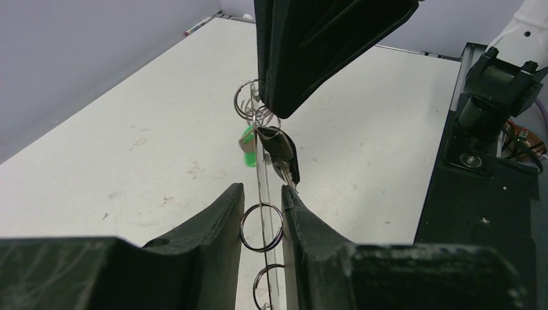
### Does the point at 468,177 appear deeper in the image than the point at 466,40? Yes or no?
no

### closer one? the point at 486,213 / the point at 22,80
It's the point at 486,213.

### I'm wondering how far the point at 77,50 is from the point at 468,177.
Best guess: 80.8 cm.

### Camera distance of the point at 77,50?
It's roughly 61.9 cm from the lens.

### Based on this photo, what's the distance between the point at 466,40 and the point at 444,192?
Looks like 46.4 cm.

